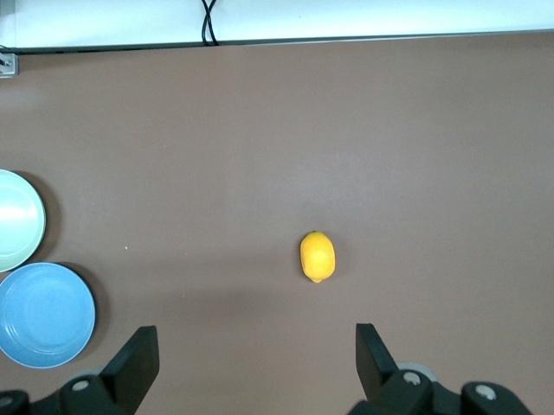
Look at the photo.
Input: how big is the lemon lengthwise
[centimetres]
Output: The maximum extent of the lemon is roughly 8.8 centimetres.
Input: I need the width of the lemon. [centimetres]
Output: The lemon measures 6.0 centimetres across.
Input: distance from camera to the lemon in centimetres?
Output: Relative to the camera, the lemon sits at a depth of 58.4 centimetres.
